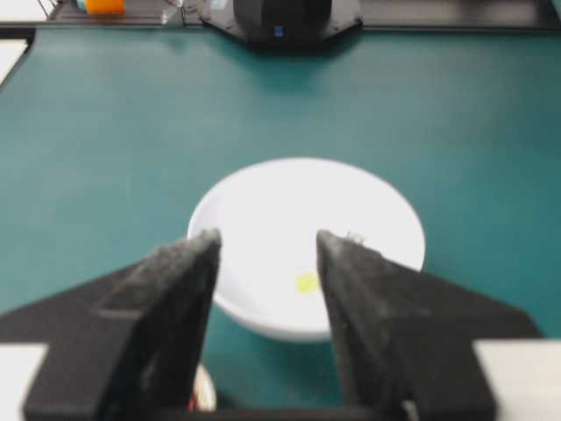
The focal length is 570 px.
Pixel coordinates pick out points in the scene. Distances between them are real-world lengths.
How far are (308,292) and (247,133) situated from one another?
215mm

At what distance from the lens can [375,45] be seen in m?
0.689

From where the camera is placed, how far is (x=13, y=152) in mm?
533

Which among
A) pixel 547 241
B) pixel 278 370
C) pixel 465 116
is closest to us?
pixel 278 370

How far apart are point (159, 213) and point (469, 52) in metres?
0.430

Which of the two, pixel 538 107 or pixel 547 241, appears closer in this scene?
pixel 547 241

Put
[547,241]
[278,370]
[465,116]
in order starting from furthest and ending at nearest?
[465,116] → [547,241] → [278,370]

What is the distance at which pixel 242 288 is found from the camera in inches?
15.53

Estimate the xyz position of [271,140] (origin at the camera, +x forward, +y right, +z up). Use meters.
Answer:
(0.547, -0.005, 0.075)

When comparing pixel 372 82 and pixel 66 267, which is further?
pixel 372 82

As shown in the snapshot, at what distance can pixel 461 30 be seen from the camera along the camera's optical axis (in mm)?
718

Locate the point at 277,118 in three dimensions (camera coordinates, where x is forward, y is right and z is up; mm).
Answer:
(576, 0, 101)

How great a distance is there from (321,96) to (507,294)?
0.294 meters

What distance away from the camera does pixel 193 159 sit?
0.527 meters

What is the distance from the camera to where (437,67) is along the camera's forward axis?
64.7 cm

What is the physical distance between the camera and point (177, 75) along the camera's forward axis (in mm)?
640

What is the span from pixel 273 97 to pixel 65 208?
0.248 metres

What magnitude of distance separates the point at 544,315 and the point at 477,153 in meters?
0.183

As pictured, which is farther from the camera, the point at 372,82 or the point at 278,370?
the point at 372,82

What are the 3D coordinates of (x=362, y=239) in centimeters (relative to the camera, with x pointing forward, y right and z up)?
(42.2, 6.3, -1.5)

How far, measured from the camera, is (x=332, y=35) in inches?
26.80

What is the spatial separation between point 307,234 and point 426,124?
0.684 feet

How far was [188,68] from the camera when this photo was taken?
25.62 inches
